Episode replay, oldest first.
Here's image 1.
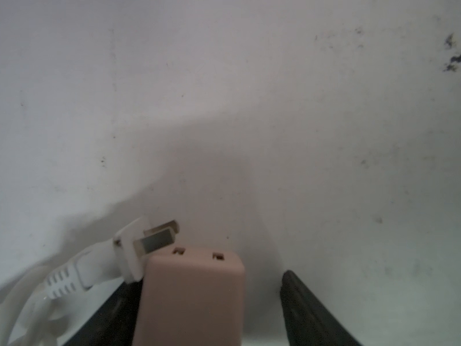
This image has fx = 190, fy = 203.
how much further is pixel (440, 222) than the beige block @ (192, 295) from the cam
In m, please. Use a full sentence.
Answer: Behind the beige block @ (192, 295), at a greater camera distance, sits pixel (440, 222), by 0.036 meters.
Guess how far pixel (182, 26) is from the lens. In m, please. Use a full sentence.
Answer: Measured from the camera, pixel (182, 26) is 0.107 meters away.
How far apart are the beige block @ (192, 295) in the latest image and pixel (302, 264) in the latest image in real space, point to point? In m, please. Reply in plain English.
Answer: Straight-line distance, the beige block @ (192, 295) in the latest image to pixel (302, 264) in the latest image: 0.059 meters.
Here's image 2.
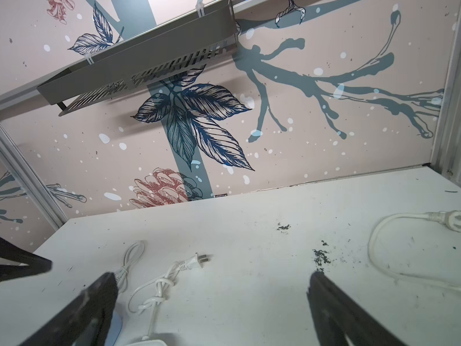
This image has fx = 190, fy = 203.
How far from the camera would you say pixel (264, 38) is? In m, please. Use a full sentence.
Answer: Pixel (264, 38) appears at a camera distance of 0.431 meters.
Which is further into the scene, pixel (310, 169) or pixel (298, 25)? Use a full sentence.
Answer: Comparing pixel (298, 25) and pixel (310, 169), the more distant object is pixel (310, 169).
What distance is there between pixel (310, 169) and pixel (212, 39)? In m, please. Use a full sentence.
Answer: The distance of pixel (310, 169) from pixel (212, 39) is about 0.403 meters.
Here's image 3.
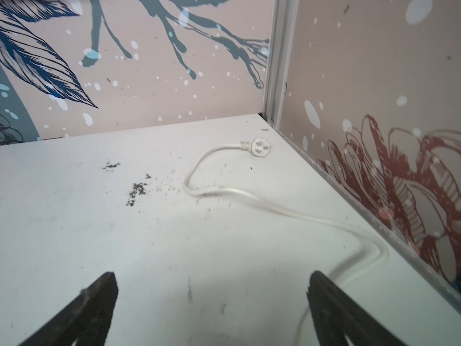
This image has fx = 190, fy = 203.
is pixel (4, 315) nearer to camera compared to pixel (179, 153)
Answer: yes
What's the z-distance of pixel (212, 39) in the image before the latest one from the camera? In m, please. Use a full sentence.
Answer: Relative to the camera, pixel (212, 39) in the image before the latest one sits at a depth of 0.295 meters.
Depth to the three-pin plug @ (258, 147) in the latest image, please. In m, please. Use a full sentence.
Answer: Measured from the camera, the three-pin plug @ (258, 147) in the latest image is 0.349 meters away.
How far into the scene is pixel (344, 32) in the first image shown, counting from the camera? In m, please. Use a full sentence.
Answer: In camera coordinates, pixel (344, 32) in the first image shown has a depth of 0.117 meters.
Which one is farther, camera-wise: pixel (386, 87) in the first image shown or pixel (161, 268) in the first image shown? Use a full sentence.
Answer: Of the pair pixel (386, 87) in the first image shown and pixel (161, 268) in the first image shown, the one farther out is pixel (386, 87) in the first image shown.
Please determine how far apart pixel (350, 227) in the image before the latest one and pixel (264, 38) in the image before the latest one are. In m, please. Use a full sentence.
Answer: The Euclidean distance from pixel (350, 227) in the image before the latest one to pixel (264, 38) in the image before the latest one measures 0.406 meters.
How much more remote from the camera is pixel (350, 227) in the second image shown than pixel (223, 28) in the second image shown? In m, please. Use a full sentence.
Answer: The depth offset of pixel (350, 227) in the second image shown relative to pixel (223, 28) in the second image shown is 0.106 meters.
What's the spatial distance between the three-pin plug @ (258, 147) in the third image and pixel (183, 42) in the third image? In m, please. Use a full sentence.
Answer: Pixel (183, 42) in the third image lies at a distance from the three-pin plug @ (258, 147) in the third image of about 0.276 meters.
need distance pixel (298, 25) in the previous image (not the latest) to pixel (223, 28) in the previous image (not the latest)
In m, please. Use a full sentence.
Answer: Pixel (223, 28) in the previous image (not the latest) lies at a distance from pixel (298, 25) in the previous image (not the latest) of about 0.218 meters.
